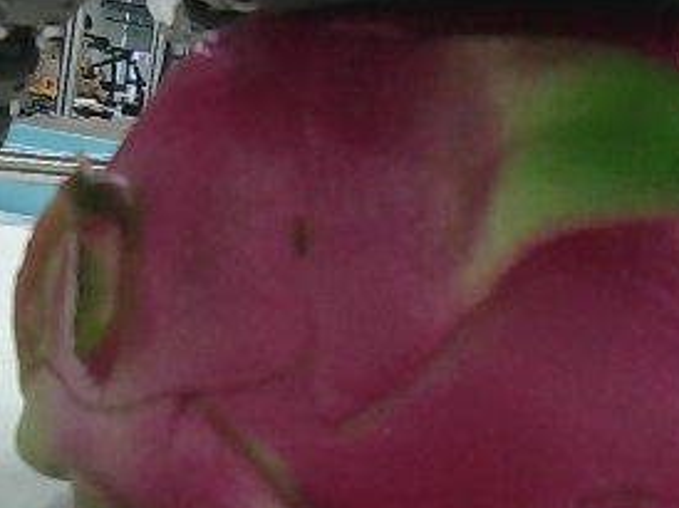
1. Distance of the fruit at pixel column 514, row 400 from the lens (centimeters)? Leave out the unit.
12.8
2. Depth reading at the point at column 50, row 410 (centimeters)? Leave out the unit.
15.6
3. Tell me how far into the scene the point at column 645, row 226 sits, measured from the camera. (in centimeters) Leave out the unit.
12.5
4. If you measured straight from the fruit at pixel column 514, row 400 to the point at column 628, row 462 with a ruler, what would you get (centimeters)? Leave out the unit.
1.6
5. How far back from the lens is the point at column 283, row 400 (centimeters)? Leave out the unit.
13.5
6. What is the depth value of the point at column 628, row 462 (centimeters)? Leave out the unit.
13.2
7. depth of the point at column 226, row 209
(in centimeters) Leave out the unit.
13.5
